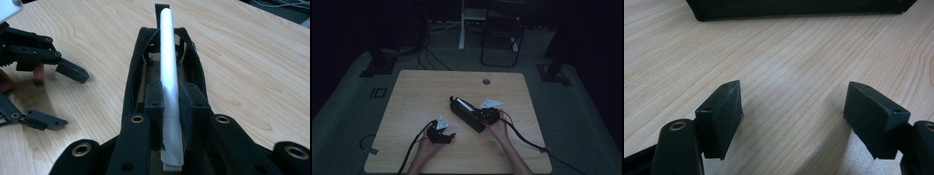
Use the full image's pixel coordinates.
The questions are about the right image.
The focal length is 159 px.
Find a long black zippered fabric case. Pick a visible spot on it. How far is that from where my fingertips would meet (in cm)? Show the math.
Where the fingertips would meet: pixel (792, 97), depth ≈ 11.4 cm
Long black zippered fabric case: pixel (799, 9), depth ≈ 14.0 cm
Ahead = object depth − fingertip depth = 14.0 − 11.4 = 2.6 cm
Right of the fingertips ≈ 0.9 cm
Down from the fingertips ≈ -7.7 cm
Straight-line distance = √(ahead² + right² + down²) = √(2.6² + 0.9² + (-7.7)²) = 8.2 cm
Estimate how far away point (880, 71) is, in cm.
12.0
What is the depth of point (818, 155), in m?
0.092
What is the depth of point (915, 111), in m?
0.105
